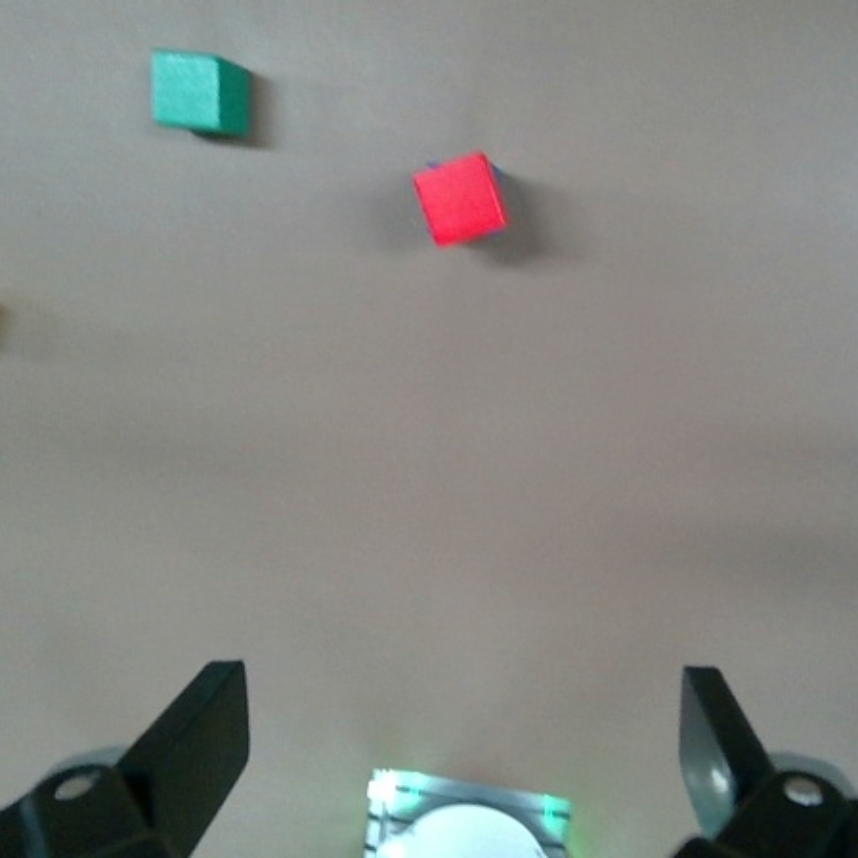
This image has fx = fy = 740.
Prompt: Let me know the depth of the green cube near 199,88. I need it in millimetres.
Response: 516

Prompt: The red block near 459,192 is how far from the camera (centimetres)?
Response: 49.2

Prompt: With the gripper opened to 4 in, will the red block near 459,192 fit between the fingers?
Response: yes

